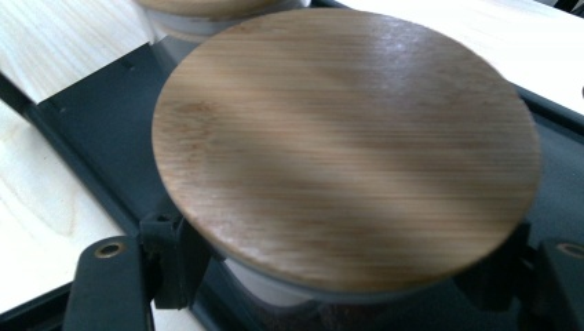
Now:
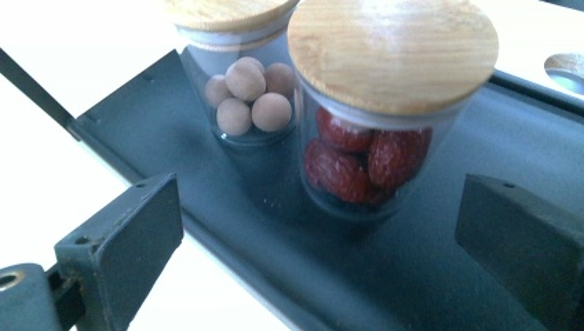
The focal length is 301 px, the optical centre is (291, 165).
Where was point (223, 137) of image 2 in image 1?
hidden
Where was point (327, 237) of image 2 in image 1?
hidden
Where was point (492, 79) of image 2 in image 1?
[523, 102]
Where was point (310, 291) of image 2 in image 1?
out of view
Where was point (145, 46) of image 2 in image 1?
[132, 27]
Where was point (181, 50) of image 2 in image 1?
[151, 36]
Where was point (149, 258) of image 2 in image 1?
on the gripper
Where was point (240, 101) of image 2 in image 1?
hidden
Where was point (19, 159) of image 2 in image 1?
out of view
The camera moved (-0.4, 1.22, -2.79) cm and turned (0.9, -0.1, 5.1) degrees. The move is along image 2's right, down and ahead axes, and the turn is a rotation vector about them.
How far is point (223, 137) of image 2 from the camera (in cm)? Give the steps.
Match in image 1: hidden, so can't triangulate
Depth ≈ 18.5 cm
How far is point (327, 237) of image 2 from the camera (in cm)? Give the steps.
Match in image 1: hidden, so can't triangulate
Depth ≈ 15.1 cm
